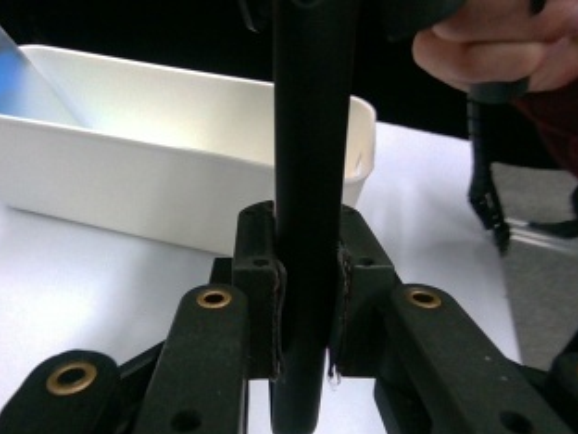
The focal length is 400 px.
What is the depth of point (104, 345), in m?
0.245
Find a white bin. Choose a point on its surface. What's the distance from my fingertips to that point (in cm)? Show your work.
Where the fingertips would meet: at (291, 250), depth ≈ 11.4 cm
White bin: at (152, 173), depth ≈ 25.0 cm
Ahead = object depth - fingertip depth = 25.0 - 11.4 = 13.6 cm
Right of the fingertips ≈ -7.5 cm
Down from the fingertips ≈ -3.8 cm
Straight-line distance = √(ahead² + right² + down²) = √(13.6² + (-7.5)² + (-3.8)²) = 16.0 cm
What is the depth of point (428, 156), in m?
0.409
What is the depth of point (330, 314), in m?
0.089
